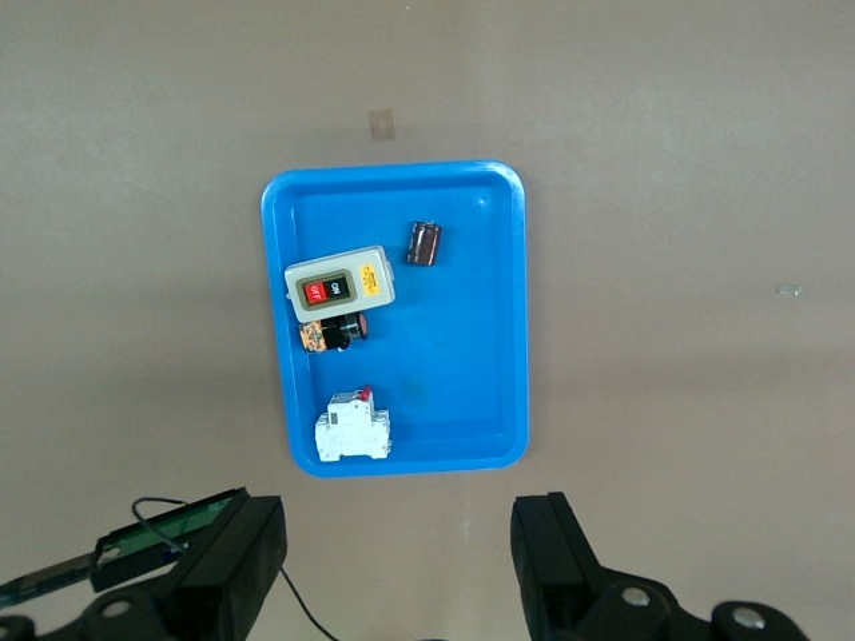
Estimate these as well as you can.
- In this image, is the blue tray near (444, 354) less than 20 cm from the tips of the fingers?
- No.
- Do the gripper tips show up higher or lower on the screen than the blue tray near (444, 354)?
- Lower.
